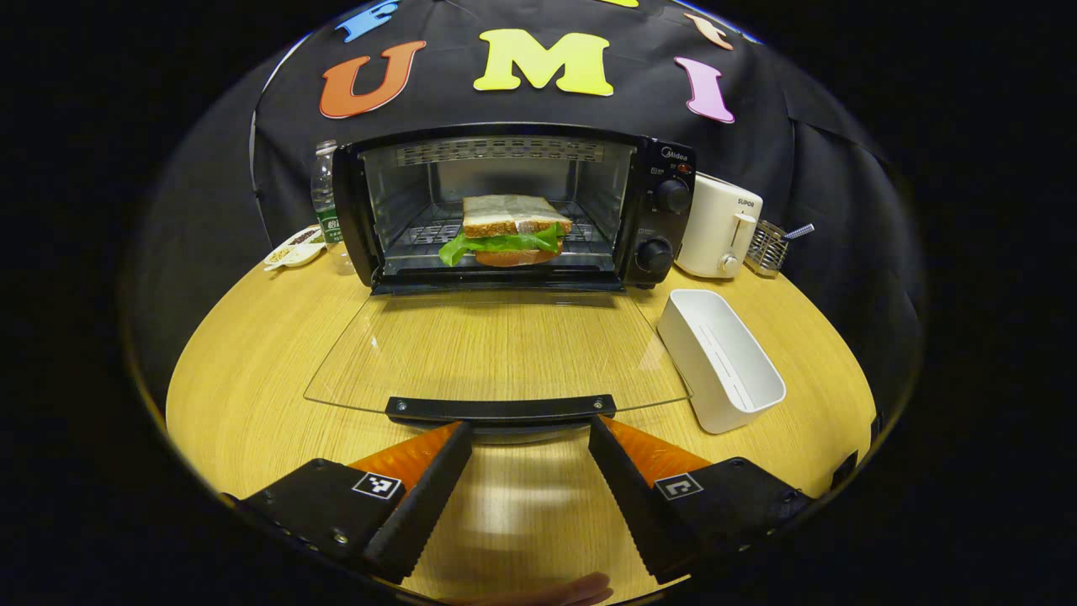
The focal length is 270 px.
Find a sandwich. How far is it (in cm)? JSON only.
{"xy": [514, 228], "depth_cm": 23.2}
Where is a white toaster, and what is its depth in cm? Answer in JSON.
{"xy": [727, 207], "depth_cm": 24.8}
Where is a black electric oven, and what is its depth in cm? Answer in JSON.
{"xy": [611, 178], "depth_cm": 24.3}
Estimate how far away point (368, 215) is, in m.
0.209
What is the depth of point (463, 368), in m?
0.209
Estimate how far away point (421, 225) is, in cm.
32.8
